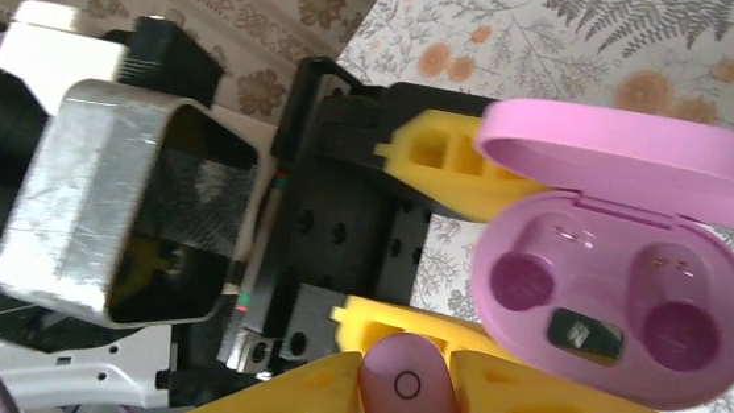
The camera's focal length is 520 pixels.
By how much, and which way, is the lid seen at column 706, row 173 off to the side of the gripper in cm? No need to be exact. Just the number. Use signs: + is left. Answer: -4
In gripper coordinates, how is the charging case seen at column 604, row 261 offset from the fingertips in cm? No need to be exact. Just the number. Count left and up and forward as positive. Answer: -4, 1, 2
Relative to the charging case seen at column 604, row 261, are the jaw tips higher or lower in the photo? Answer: lower
